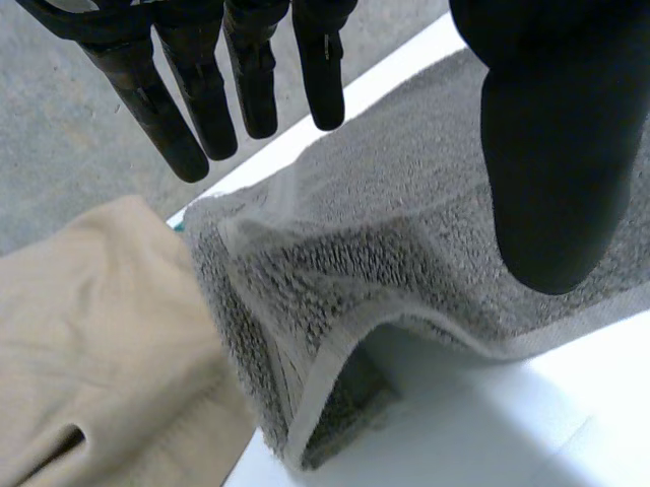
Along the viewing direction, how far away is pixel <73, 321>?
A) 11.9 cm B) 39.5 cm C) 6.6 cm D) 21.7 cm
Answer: D
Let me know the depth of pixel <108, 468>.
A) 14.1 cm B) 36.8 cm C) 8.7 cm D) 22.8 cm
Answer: A
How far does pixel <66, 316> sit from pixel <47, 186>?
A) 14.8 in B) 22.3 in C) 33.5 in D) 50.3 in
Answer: A
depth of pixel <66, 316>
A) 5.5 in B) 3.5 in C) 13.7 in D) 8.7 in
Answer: D
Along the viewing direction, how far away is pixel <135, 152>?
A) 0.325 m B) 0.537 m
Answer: B
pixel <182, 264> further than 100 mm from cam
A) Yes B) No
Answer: A
